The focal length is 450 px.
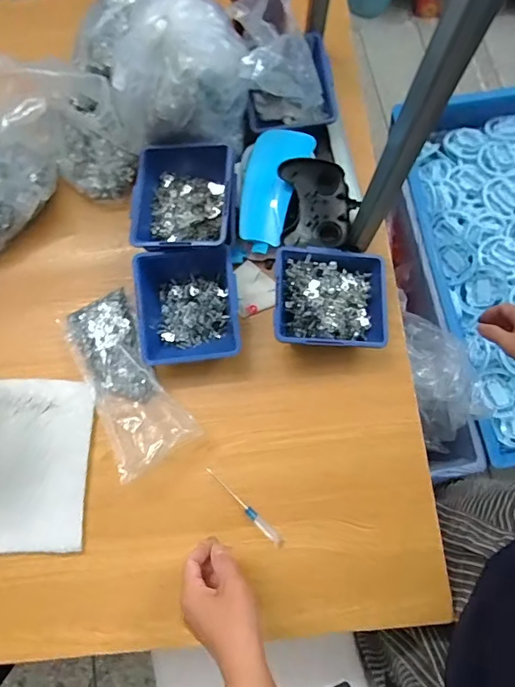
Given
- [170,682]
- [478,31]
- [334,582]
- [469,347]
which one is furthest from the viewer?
[469,347]

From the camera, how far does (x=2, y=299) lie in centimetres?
60.4

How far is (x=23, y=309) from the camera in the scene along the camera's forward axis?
0.603m

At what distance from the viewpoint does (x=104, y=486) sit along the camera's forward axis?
0.549m

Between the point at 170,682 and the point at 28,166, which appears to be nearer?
the point at 28,166

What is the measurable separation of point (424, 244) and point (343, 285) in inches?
18.78

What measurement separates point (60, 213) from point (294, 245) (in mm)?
335

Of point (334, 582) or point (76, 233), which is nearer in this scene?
point (334, 582)

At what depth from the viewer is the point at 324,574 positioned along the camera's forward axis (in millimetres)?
517

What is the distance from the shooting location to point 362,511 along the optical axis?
21.09 inches

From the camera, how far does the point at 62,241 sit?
629 mm

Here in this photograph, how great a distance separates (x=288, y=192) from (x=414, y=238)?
18.91 inches

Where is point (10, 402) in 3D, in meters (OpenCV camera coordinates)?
(-0.312, 0.075, 0.572)

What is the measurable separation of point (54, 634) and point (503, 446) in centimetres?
78.6

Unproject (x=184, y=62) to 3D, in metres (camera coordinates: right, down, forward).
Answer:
(-0.080, -0.311, 0.500)

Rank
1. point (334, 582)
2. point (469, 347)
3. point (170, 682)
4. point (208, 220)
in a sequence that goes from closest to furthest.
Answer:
1. point (334, 582)
2. point (208, 220)
3. point (170, 682)
4. point (469, 347)

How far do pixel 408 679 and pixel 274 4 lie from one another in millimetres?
815

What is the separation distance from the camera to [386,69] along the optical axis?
1.344 m

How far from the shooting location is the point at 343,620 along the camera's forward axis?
50.4cm

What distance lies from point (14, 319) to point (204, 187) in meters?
0.307

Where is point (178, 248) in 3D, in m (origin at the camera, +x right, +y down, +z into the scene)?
(-0.097, -0.116, 0.553)

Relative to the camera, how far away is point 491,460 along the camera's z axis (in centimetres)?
84.0

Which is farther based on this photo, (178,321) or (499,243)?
(499,243)
